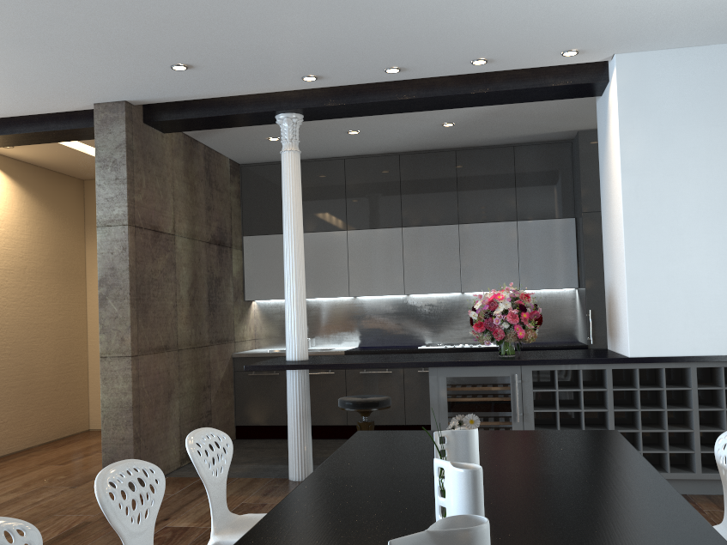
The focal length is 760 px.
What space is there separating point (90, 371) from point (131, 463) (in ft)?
22.6

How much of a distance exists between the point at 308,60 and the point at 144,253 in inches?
82.6

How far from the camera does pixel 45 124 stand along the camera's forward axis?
6.28 meters

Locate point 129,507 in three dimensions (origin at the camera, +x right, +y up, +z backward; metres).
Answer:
(-0.75, -0.75, -2.39)

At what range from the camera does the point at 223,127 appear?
6.40 metres

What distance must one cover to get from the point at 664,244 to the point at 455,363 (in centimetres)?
161

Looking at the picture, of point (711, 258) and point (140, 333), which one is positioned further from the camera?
point (140, 333)

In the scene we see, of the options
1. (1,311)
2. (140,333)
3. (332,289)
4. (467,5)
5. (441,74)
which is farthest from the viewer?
(332,289)

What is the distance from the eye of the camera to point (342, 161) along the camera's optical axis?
27.2 ft

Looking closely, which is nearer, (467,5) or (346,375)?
(467,5)

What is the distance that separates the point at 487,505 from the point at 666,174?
11.9 feet

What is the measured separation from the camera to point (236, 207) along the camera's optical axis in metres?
8.32

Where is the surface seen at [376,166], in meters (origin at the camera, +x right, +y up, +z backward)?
(0.14, 1.15, -8.23)

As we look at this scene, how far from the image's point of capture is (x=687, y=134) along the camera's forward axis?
5160 mm

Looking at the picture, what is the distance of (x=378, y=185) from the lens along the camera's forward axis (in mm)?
8219

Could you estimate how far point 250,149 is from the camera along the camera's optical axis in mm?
7783

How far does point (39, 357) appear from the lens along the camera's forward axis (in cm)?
801

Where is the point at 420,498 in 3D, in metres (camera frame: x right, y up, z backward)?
(0.17, -0.69, -2.33)

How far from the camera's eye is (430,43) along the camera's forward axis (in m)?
4.88

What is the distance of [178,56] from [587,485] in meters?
3.76

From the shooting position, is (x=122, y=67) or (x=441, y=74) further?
(x=441, y=74)

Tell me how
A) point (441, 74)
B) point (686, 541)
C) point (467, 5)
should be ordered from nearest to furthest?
1. point (686, 541)
2. point (467, 5)
3. point (441, 74)

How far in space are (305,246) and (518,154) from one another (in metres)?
2.46
